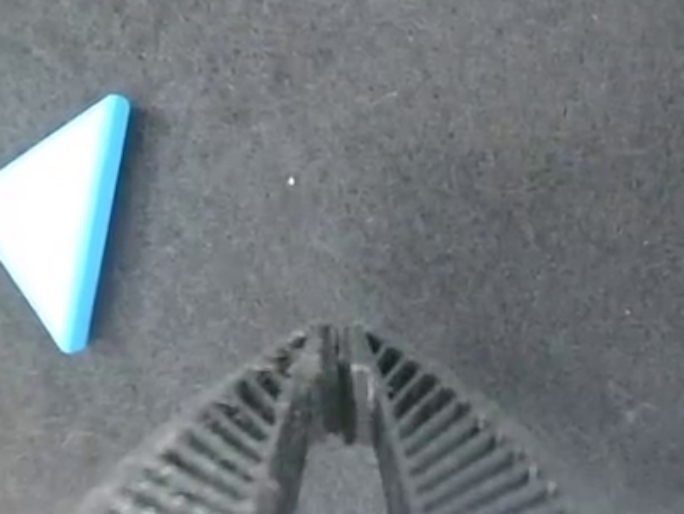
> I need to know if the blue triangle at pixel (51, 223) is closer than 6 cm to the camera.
no
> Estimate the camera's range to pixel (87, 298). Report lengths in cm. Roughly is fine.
roughly 15 cm
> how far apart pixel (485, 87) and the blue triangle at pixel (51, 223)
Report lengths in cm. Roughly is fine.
roughly 8 cm
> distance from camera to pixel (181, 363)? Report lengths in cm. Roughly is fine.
roughly 15 cm
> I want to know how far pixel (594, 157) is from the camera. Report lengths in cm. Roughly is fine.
roughly 14 cm
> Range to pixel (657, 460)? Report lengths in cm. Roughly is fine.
roughly 14 cm
